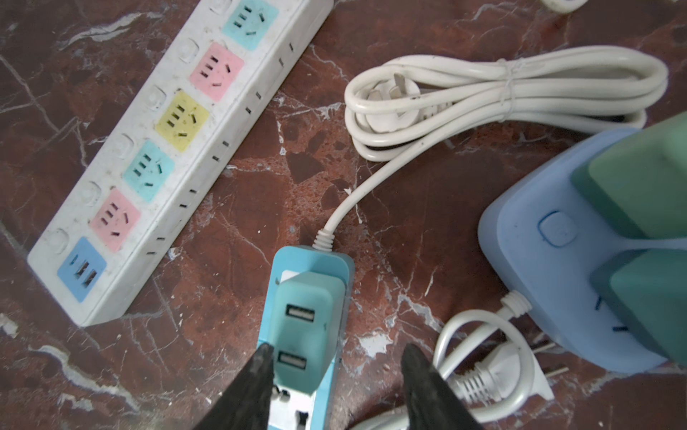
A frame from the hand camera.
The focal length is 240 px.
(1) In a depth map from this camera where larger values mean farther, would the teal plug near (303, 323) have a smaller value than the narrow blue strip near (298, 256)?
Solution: yes
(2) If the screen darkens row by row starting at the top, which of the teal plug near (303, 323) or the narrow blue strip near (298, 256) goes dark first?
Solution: the narrow blue strip
